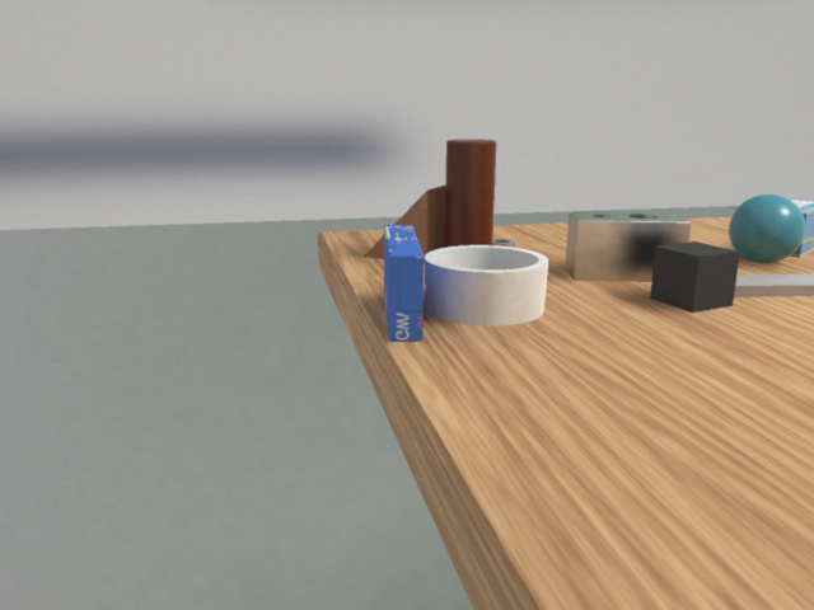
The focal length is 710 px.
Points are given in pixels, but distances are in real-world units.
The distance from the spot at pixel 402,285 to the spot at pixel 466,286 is 3.8 centimeters.
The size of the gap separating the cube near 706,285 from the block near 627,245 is 2.1 centimeters.
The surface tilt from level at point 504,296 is 88°.
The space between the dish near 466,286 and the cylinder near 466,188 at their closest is 5.8 centimeters.
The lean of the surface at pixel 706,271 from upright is 0°.
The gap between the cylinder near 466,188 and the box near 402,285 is 7.6 centimeters.
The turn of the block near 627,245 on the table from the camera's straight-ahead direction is 87°.
